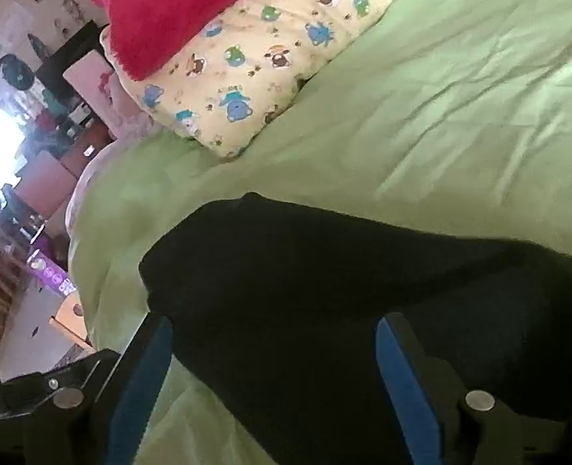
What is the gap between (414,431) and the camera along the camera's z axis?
0.08 meters

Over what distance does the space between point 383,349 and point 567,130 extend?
0.21 metres

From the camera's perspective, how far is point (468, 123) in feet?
0.90

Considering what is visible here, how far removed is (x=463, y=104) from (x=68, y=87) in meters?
2.69

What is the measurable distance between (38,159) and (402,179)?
8.317 ft

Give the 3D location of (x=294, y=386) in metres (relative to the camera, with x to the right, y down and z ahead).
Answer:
(0.005, 0.080, 0.202)

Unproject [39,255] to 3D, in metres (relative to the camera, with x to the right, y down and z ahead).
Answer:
(-1.397, 0.144, 2.009)

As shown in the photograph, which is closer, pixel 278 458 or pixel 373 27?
pixel 278 458

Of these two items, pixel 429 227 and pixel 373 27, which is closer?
pixel 429 227

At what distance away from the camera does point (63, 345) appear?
2.42 m

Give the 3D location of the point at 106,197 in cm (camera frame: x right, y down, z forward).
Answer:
(-24.2, -4.5, 51.2)

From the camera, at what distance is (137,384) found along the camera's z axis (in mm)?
90

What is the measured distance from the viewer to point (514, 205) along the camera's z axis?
211 mm

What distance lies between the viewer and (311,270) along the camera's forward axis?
23.8 centimetres

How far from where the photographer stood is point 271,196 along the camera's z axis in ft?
1.21

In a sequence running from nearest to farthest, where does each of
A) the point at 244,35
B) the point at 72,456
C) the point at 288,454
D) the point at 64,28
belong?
the point at 72,456
the point at 288,454
the point at 244,35
the point at 64,28

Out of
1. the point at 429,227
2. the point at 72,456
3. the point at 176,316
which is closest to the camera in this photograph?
the point at 72,456

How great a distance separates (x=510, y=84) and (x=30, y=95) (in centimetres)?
301.6

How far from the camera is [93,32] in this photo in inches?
86.25

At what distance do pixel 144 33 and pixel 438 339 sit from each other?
43.8 centimetres

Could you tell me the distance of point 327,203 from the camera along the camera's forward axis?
1.042 ft

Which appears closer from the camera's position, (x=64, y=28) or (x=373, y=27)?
(x=373, y=27)

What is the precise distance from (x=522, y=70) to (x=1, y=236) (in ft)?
15.13
